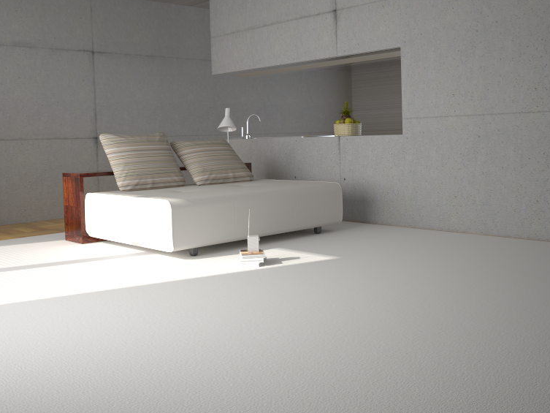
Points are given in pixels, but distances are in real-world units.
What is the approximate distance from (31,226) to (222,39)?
3.61 meters

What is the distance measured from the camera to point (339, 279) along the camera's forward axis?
15.2ft

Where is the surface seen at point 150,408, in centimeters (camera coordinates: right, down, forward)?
(-48, 77, 256)

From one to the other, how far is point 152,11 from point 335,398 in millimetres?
8307

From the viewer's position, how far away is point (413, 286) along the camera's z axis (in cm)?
435

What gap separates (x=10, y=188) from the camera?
28.0 feet

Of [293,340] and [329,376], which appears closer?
[329,376]

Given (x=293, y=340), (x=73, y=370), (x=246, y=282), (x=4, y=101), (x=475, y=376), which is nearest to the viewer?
(x=475, y=376)

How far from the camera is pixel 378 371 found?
9.30ft

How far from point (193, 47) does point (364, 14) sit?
3849mm

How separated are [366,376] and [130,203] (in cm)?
367

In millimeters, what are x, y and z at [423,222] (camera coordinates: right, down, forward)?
(1587, 171, 6876)

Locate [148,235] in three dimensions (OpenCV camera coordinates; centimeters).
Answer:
(-110, 25, 574)

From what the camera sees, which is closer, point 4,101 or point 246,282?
point 246,282

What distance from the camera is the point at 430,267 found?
16.1ft

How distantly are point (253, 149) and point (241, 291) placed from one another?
4.68 m

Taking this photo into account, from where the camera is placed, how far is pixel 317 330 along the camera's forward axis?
3465 millimetres

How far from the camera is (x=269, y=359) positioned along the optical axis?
10.0 ft

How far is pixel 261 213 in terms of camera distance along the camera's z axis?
6.14m

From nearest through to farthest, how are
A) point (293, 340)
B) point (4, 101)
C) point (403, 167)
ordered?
point (293, 340)
point (403, 167)
point (4, 101)

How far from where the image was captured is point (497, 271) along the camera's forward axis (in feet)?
15.4

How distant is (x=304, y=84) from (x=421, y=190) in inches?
219

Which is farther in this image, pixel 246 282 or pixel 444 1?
pixel 444 1
